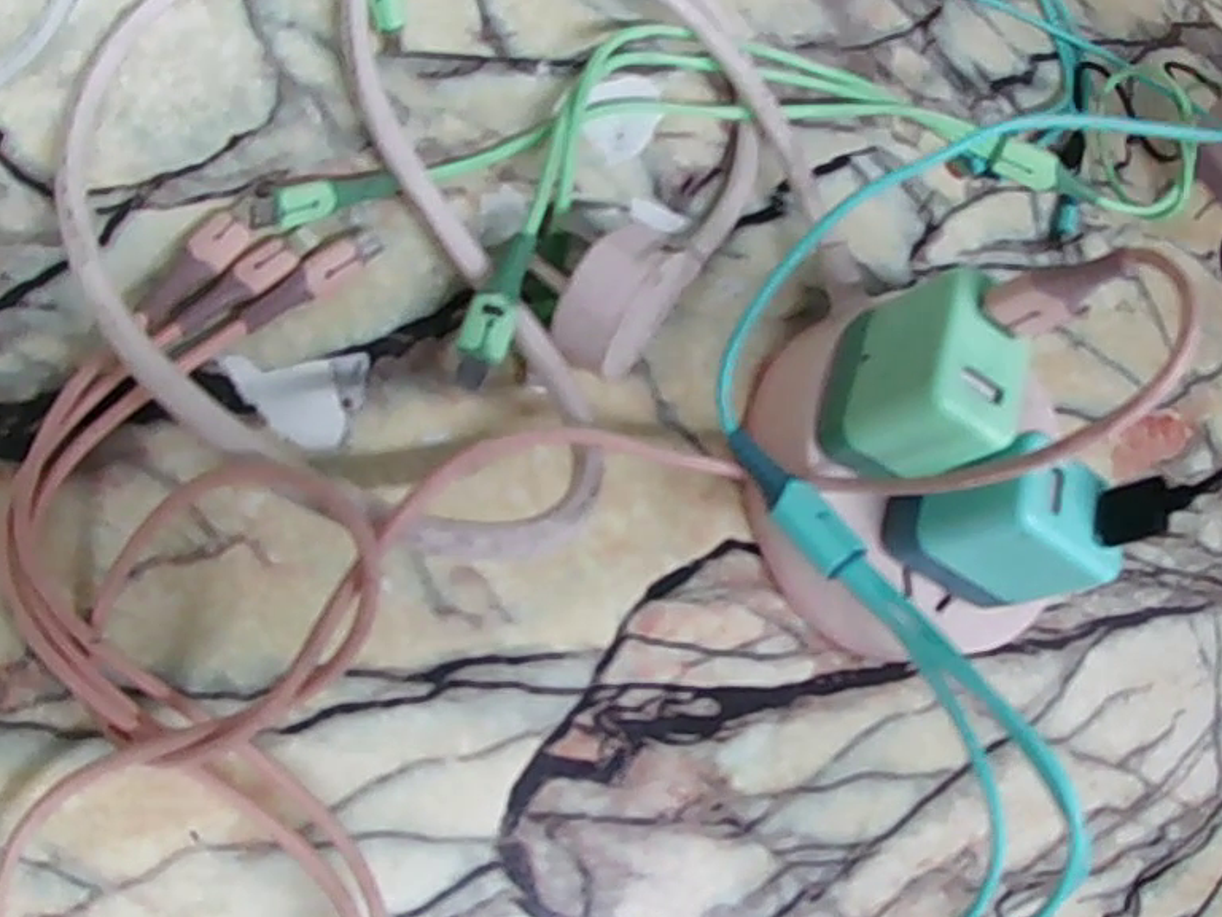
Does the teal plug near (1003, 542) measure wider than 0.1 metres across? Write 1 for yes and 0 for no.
0
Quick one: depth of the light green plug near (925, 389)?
Somewhere near 0.224 metres.
